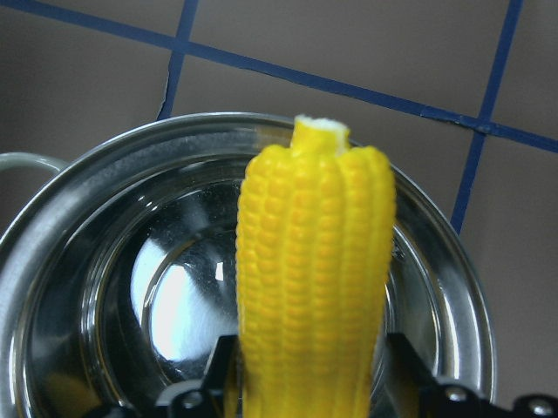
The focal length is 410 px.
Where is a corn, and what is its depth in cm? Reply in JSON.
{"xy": [316, 202], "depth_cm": 13.3}
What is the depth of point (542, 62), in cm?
32.0
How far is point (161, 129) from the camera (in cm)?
17.1
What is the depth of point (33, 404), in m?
0.19
